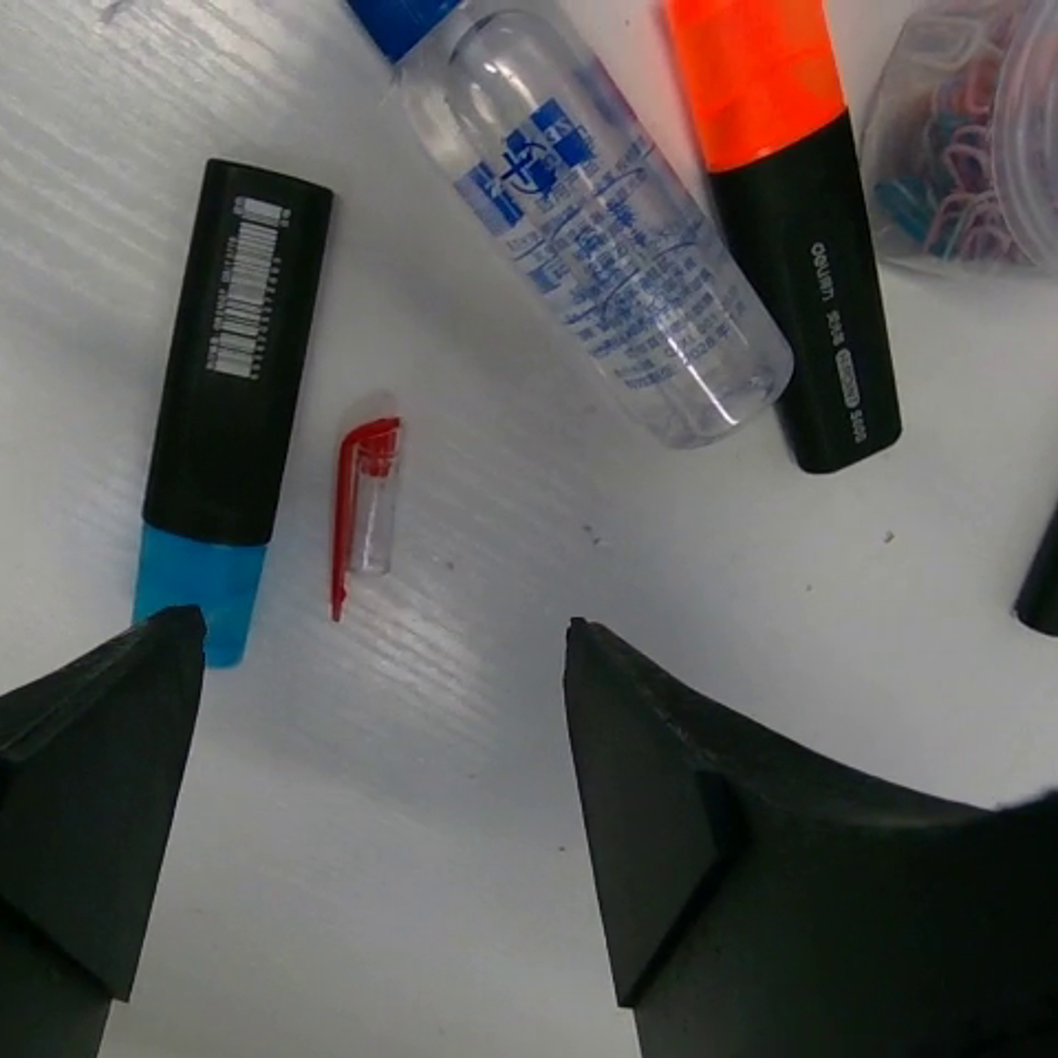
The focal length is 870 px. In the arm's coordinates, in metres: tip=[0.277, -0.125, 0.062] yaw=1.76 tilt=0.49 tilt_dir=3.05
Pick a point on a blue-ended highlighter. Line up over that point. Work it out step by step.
Blue-ended highlighter: pixel (263, 221)
Going straight down, the gripper lands at: (354, 521)
Gap right in the image ≈ -0.016 m
Gap up in the image ≈ 0.065 m
Image right, in the arm's axes = (cos(yaw), sin(yaw)) = (cos(1.76), sin(1.76)) = (-0.188, 0.982)
Image up, in the arm's axes = (-sin(yaw), cos(yaw)) = (-0.982, -0.188)
Move = gap right × image right + gap up × image up = -0.016 × (-0.188, 0.982) + 0.065 × (-0.982, -0.188) = (-0.061, -0.028) m
Target = tip + move = (0.277, -0.125) + (-0.061, -0.028) = (0.216, -0.153) m
Distance to move = √((-0.061)² + (-0.028)²) = 0.067 m
Lined up to begin with (within 0.02 m)? 0.067 ≥ 0.02, so no
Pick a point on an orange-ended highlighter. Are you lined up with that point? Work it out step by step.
Orange-ended highlighter: pixel (757, 56)
Going straight down, the gripper lands at: (354, 521)
Gap right in the image ≈ 0.073 m
Gap up in the image ≈ 0.092 m
Image right, in the arm's axes = (cos(yaw), sin(yaw)) = (cos(1.76), sin(1.76)) = (-0.188, 0.982)
Image up, in the arm's axes = (-sin(yaw), cos(yaw)) = (-0.982, -0.188)
Move = gap right × image right + gap up × image up = 0.073 × (-0.188, 0.982) + 0.092 × (-0.982, -0.188) = (-0.104, 0.054) m
Target = tip + move = (0.277, -0.125) + (-0.104, 0.054) = (0.173, -0.071) m
Distance to move = √((-0.104)² + 0.054²) = 0.117 m
Lined up (within 0.02 m)? 0.117 ≥ 0.02, so no
